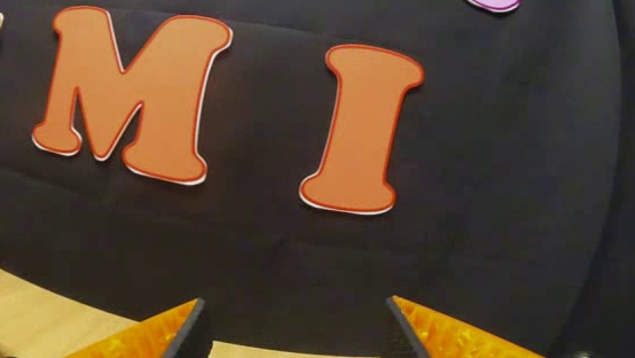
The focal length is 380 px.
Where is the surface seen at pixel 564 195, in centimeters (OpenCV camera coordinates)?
(48.8, 5.2, 60.6)

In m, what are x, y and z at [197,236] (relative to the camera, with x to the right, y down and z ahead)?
(-0.200, 0.115, 0.591)

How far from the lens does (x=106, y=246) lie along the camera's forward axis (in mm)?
590

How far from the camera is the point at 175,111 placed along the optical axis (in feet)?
1.798

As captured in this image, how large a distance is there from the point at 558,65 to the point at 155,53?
74.5 cm

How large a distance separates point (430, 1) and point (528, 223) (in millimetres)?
493

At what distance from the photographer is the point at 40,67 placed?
517 millimetres

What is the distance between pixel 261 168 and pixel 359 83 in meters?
0.217

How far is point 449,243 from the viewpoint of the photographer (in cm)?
61.1

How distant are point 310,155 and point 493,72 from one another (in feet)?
1.193

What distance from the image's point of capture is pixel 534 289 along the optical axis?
636 millimetres

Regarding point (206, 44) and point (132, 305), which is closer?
point (206, 44)

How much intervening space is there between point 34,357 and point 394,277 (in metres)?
0.654

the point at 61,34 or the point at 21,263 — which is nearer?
the point at 61,34

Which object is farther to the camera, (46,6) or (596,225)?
(596,225)

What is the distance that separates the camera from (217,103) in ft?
1.810

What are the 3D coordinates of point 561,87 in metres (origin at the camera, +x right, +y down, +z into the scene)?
(0.476, -0.183, 0.575)

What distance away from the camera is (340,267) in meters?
0.611

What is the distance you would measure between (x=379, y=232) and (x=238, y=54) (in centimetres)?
40.1

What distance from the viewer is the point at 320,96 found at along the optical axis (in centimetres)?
55.9

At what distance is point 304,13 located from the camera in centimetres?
53.9
